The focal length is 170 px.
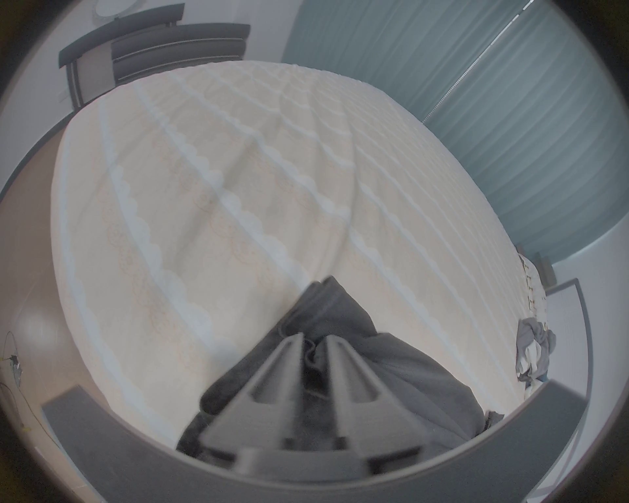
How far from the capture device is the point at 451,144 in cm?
95.8

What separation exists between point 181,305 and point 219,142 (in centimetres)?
17.1

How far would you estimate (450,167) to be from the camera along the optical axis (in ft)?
1.768

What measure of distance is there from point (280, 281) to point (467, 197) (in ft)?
2.305

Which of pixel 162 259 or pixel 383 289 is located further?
pixel 383 289

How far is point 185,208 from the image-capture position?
0.118m

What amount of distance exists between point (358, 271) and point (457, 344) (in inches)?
7.56

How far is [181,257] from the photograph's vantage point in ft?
0.346

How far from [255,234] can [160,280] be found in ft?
0.267

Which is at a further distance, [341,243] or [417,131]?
[417,131]

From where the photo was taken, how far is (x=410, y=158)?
345 mm

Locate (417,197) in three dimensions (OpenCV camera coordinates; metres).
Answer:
(0.186, -0.096, 0.268)

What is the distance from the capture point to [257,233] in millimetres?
136

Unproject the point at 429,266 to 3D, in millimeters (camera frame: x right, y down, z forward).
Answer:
(160, 21, 206)

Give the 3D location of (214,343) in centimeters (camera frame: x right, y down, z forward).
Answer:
(-6.6, 6.1, 9.5)

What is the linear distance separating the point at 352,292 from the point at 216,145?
20.7cm

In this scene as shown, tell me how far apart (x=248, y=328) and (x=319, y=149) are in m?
0.223

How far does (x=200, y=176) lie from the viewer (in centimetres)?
13.2

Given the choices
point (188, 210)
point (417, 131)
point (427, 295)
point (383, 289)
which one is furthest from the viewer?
point (417, 131)

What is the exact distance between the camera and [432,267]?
0.681 ft

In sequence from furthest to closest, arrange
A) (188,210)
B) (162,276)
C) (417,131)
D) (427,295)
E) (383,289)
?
(417,131) > (427,295) > (383,289) > (188,210) > (162,276)

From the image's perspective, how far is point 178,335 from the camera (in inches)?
3.43

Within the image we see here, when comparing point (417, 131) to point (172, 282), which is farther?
point (417, 131)
